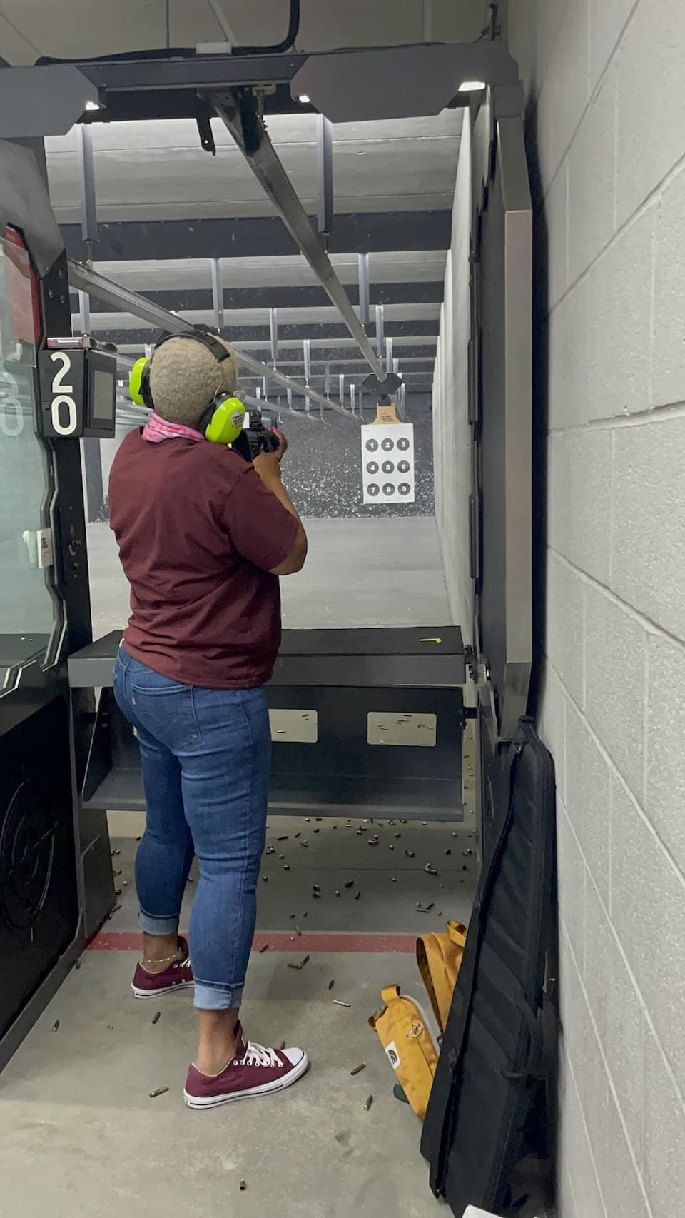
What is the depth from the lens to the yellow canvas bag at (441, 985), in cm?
185.6
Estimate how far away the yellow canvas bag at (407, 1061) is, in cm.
177.2
